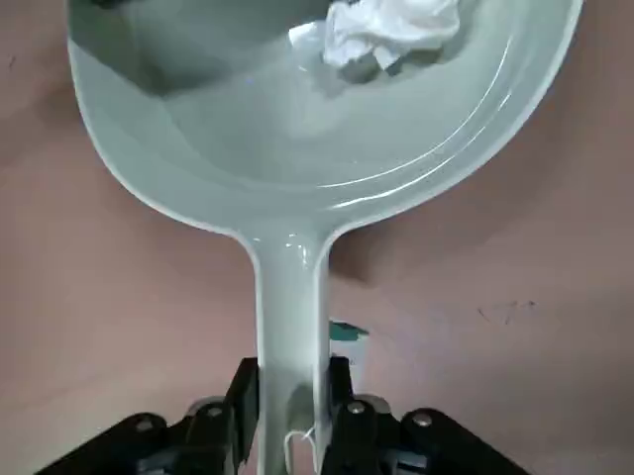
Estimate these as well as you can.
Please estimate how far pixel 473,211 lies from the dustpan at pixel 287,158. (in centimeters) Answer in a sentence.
Going straight from pixel 473,211 to the dustpan at pixel 287,158 covers 10.6 centimeters.

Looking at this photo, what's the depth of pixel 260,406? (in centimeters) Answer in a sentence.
The distance between the lens and pixel 260,406 is 14.4 centimeters.

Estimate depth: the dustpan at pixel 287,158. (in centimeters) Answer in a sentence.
The camera is separated from the dustpan at pixel 287,158 by 20.5 centimeters.

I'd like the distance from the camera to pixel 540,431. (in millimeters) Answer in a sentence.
The camera is separated from pixel 540,431 by 248 millimeters.

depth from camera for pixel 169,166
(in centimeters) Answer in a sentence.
The z-distance from the camera to pixel 169,166 is 18.8 centimeters.

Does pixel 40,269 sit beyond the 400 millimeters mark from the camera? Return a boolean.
false

